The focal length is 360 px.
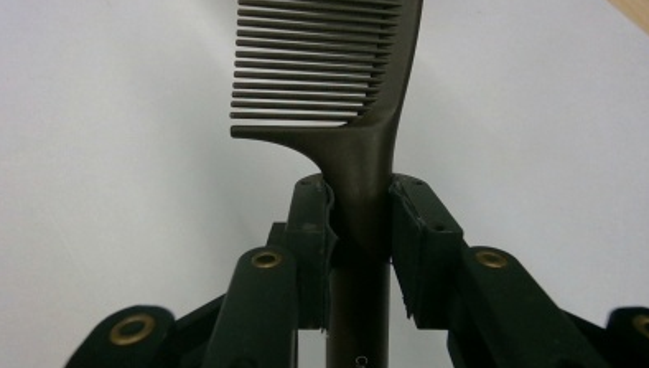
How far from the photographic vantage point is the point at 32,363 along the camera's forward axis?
5.79 inches

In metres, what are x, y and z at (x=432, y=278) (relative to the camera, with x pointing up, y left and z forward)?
(-0.018, -0.021, 0.070)

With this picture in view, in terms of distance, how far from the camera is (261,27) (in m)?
0.078

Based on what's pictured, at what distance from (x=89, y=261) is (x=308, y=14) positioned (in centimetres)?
15.1

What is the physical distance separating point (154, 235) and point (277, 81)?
12.3 centimetres

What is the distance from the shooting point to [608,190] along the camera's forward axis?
0.685 feet

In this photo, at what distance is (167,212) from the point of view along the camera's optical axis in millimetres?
174

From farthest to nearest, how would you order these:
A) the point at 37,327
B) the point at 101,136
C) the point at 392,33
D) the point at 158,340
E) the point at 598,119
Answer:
the point at 598,119, the point at 101,136, the point at 37,327, the point at 392,33, the point at 158,340

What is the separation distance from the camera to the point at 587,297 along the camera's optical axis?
185 mm

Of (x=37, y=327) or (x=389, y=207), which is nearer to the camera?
(x=389, y=207)

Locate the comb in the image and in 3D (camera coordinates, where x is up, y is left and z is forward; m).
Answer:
[343, 91], at (0.021, -0.004, 0.080)

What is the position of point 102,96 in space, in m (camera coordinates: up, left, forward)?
(0.046, 0.117, 0.189)

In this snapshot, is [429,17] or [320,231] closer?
[320,231]

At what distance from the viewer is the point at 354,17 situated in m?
0.077

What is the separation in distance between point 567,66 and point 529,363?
10.07 inches

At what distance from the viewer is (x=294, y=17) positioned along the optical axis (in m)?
0.077

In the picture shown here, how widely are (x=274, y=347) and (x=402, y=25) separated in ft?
0.226

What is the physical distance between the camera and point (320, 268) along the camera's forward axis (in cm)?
6.9
